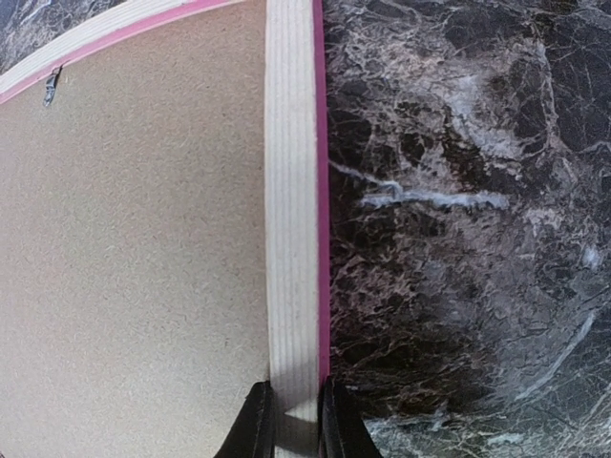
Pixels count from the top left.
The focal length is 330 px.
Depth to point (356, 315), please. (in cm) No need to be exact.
10 cm
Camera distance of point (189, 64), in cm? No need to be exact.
11 cm
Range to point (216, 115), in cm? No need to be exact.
10 cm
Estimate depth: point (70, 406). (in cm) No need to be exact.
13 cm
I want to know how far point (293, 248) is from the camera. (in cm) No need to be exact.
9 cm
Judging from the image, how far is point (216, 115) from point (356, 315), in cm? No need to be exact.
8 cm
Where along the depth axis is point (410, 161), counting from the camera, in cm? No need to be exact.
9 cm
